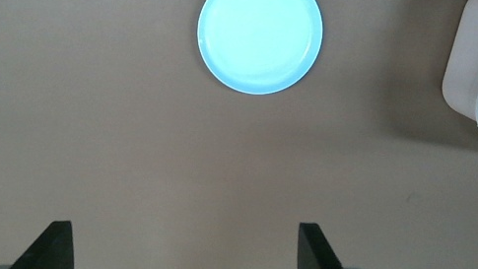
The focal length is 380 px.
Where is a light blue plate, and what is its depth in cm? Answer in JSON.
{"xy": [259, 27], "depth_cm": 58.3}
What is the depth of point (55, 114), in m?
0.638
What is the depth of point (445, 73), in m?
0.570
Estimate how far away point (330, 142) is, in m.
0.619
